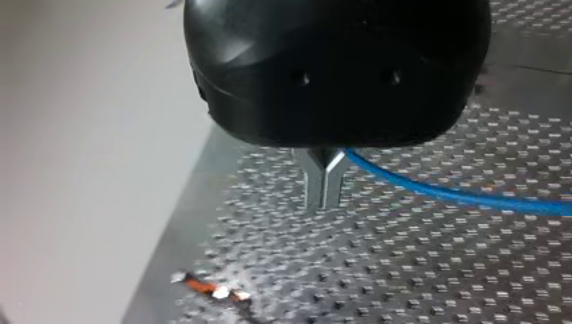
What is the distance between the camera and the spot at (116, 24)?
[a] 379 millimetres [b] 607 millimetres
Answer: [b] 607 millimetres
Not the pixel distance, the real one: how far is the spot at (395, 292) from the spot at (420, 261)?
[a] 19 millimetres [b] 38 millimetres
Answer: [b] 38 millimetres
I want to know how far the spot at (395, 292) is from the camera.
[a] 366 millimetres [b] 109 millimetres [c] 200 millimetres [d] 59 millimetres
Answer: [a] 366 millimetres
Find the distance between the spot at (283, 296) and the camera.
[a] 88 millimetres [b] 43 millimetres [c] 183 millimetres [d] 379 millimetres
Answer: [d] 379 millimetres
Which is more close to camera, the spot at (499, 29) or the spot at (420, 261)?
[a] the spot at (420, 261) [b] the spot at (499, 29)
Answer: [a] the spot at (420, 261)
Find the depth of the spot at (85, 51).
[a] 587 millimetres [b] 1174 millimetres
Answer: [a] 587 millimetres
